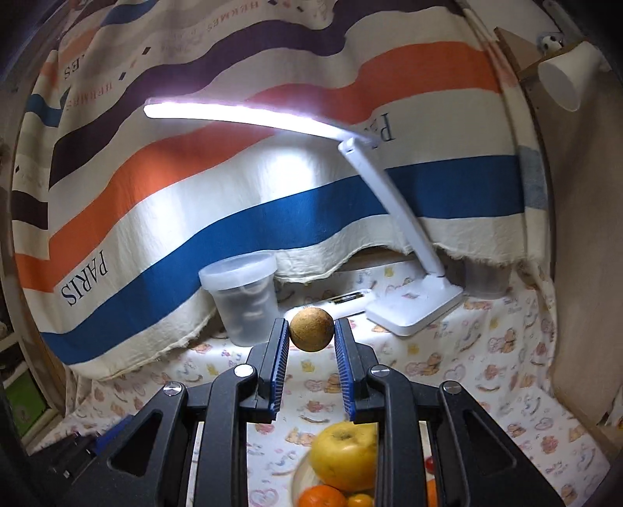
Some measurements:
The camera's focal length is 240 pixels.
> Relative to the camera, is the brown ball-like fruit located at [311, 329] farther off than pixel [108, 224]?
no
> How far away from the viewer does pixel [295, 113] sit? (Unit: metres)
About 0.179 metres.
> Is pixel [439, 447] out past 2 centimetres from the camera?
yes
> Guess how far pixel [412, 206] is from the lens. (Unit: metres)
Its depth is about 0.256 metres.
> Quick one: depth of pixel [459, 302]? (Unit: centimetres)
28.3 centimetres.
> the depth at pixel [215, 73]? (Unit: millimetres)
I'd say 237 millimetres.
